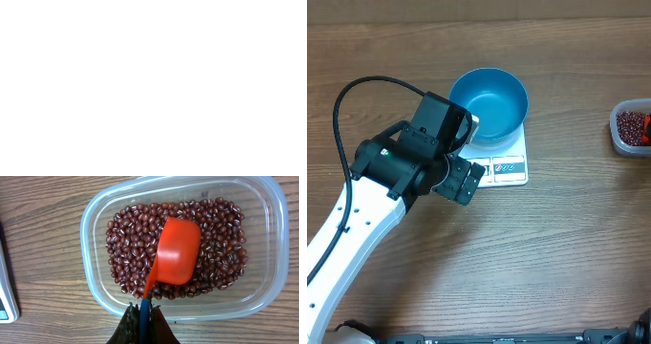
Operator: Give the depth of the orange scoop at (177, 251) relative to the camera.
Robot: 4.8 inches
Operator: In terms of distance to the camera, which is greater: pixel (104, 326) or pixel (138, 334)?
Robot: Pixel (104, 326)
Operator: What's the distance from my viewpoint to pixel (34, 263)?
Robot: 9.2 inches
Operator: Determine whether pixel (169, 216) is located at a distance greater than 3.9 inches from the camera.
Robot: Yes
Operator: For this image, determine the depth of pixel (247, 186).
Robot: 6.6 inches
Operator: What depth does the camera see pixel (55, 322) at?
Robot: 9.5 inches
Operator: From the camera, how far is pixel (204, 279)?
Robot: 5.8 inches
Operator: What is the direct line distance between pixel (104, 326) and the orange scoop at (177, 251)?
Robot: 6.8 inches
